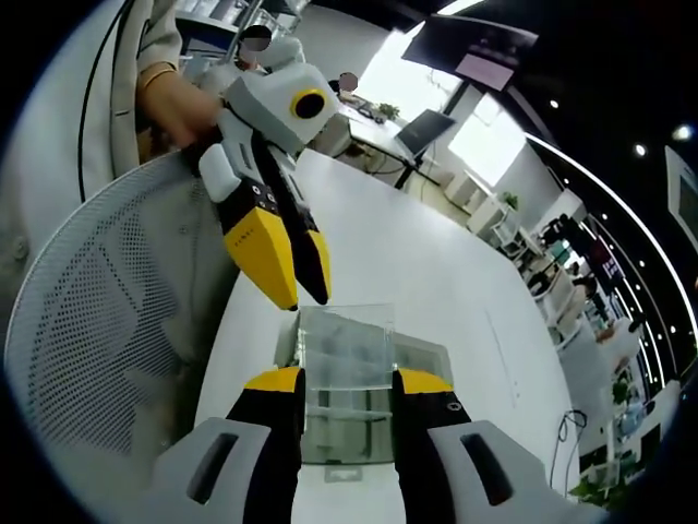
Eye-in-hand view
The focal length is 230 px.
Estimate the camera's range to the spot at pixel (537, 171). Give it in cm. I'd estimate 390.1 cm.
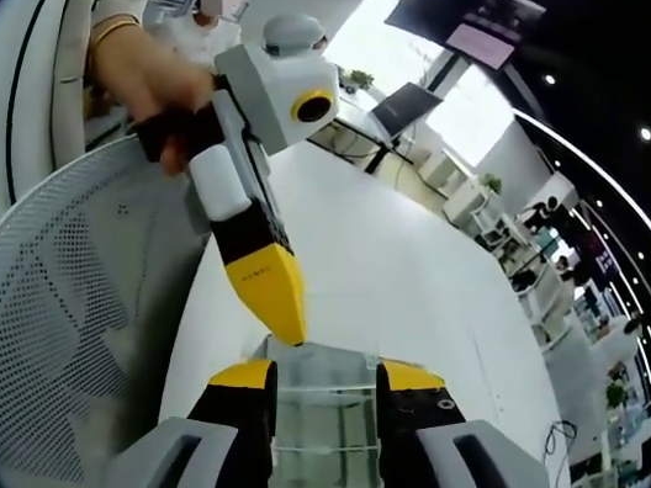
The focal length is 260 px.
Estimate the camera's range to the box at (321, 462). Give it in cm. I'd estimate 19.5 cm.
